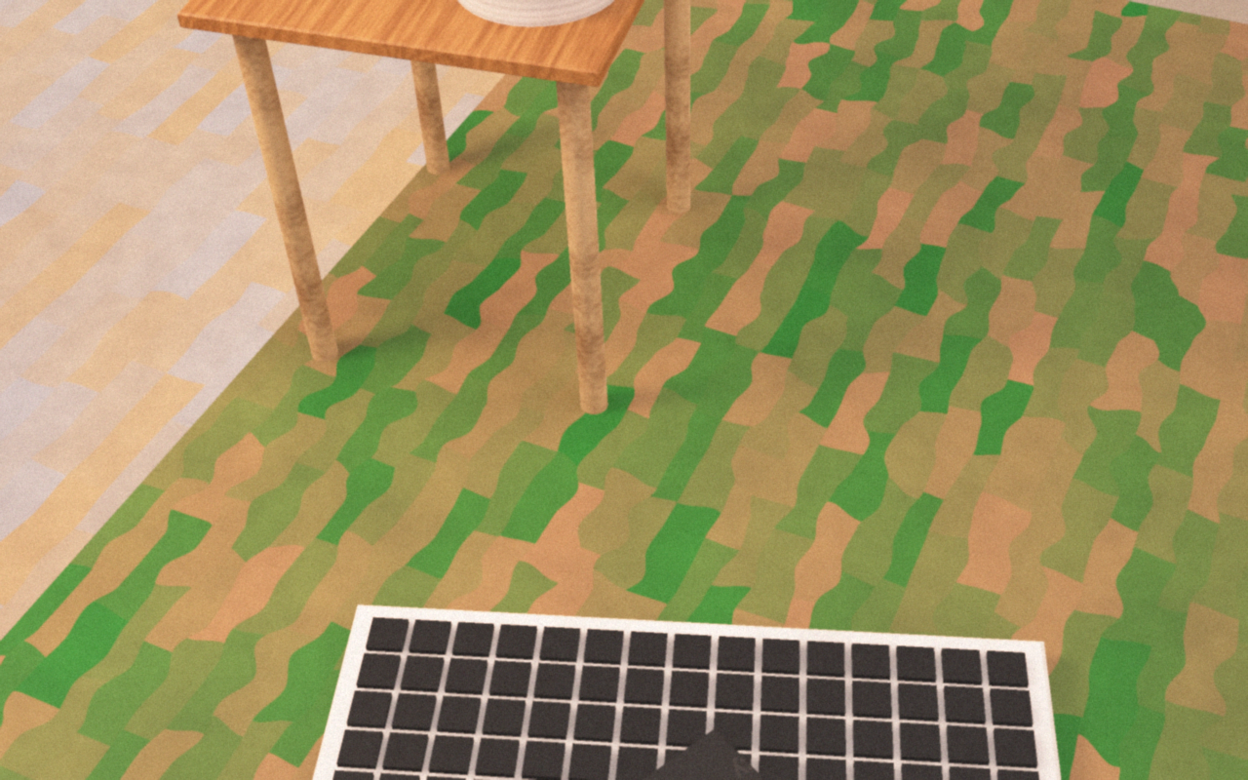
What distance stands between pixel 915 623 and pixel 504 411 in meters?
0.234

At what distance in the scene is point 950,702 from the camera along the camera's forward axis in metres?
0.630

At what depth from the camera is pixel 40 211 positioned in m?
2.184

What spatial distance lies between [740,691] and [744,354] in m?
0.220

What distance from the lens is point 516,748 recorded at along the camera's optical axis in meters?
0.622

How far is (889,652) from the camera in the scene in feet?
2.127

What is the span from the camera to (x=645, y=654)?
2.138ft

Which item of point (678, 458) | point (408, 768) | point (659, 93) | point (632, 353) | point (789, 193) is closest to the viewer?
point (408, 768)

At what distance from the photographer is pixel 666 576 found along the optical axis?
2.303 feet

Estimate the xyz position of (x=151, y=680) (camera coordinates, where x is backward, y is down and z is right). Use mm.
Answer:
(-671, 128, -208)

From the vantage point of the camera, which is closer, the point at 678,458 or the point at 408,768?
the point at 408,768

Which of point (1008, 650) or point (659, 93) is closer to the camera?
point (1008, 650)

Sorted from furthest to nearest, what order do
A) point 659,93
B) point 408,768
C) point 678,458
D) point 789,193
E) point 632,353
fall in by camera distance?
point 659,93, point 789,193, point 632,353, point 678,458, point 408,768

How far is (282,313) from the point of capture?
6.607ft

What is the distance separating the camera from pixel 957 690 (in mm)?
634

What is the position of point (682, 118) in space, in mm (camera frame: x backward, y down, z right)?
(-839, -150, 32)

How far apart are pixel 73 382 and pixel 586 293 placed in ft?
4.581

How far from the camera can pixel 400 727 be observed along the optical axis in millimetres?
632

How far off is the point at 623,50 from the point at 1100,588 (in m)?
0.497

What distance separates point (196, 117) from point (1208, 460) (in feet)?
6.244

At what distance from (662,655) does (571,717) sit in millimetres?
47

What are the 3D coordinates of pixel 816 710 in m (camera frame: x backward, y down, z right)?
(-0.630, 0.132, 0.080)

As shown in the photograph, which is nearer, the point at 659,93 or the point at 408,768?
the point at 408,768
